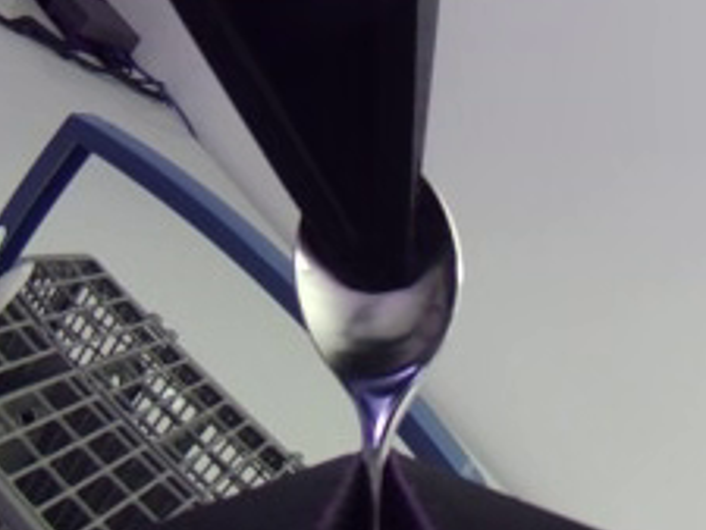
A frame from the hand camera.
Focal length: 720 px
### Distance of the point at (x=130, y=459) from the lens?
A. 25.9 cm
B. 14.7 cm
A

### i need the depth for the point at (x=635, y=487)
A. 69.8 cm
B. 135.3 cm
A

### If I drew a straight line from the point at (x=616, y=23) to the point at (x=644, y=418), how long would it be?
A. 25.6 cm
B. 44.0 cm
B

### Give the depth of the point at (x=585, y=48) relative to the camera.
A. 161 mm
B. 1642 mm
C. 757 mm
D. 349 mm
C

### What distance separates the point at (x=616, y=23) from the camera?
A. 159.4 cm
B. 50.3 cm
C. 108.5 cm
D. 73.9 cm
D

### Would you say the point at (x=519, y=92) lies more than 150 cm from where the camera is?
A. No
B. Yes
A

